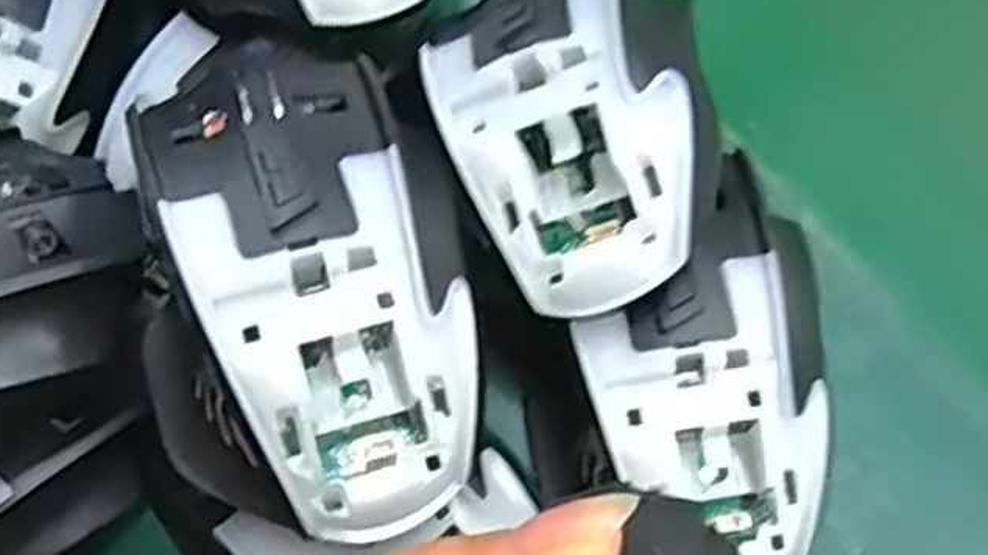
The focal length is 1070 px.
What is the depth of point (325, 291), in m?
0.220
